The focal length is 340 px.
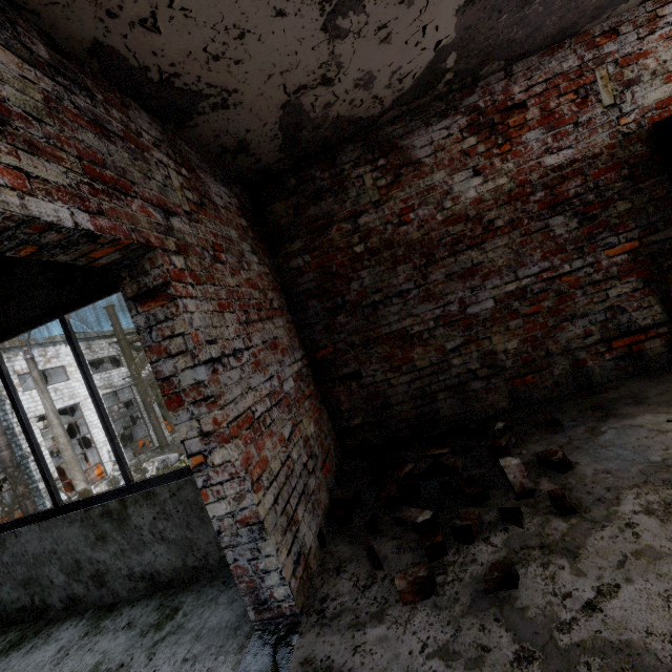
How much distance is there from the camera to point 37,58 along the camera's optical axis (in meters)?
1.43

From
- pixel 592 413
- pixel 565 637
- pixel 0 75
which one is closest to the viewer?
pixel 0 75

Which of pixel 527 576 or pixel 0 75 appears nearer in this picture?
pixel 0 75

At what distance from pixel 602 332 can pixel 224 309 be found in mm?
3537

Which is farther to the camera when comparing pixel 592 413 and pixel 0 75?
pixel 592 413

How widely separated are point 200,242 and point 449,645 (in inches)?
101

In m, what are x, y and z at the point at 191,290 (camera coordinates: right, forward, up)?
(-0.84, 1.96, 0.27)

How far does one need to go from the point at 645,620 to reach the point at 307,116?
3627 mm

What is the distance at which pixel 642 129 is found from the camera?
121 inches

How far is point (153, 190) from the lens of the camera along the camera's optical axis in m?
1.94

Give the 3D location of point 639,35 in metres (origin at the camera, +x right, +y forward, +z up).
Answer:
(2.72, 3.01, 2.70)

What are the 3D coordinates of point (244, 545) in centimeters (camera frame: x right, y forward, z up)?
(-52, 189, -118)

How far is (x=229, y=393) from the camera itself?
1970 millimetres

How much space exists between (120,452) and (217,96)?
8.81ft

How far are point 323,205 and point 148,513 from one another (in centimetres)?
322

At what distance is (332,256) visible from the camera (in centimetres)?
363

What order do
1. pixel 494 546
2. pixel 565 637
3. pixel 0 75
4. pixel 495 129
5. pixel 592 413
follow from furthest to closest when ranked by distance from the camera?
pixel 495 129 > pixel 592 413 > pixel 494 546 > pixel 565 637 > pixel 0 75

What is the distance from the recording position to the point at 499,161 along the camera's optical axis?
3291 mm

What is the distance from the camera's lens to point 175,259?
1911 millimetres

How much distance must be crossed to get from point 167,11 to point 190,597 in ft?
11.7

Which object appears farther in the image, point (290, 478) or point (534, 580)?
point (290, 478)

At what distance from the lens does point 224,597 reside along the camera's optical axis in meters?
2.30

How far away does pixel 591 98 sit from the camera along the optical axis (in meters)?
3.12
